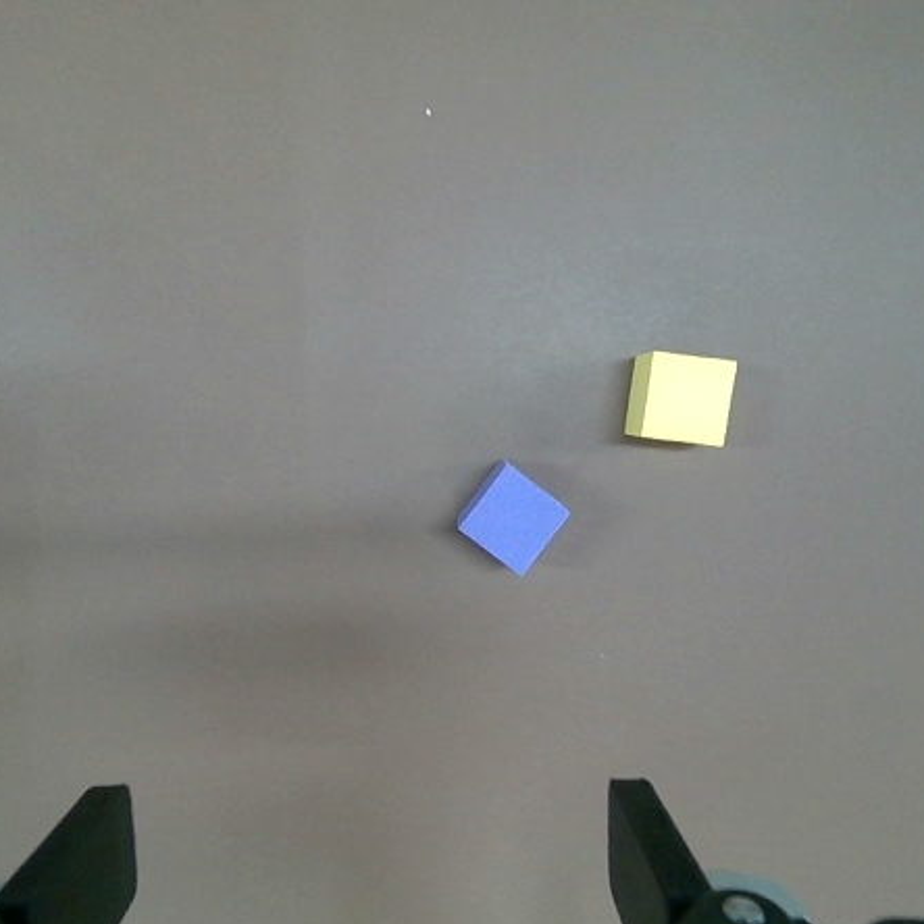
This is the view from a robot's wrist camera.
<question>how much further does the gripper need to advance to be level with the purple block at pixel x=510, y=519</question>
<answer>around 42.9 cm</answer>
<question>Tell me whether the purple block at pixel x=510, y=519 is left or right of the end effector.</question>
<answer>right</answer>
